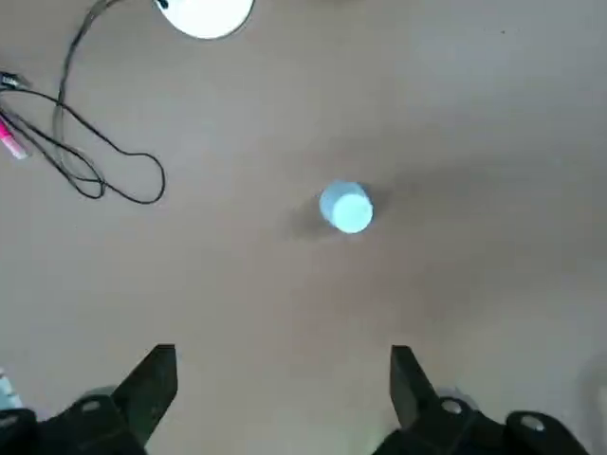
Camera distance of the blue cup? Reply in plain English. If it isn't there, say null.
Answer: The blue cup appears at a camera distance of 50.7 cm.
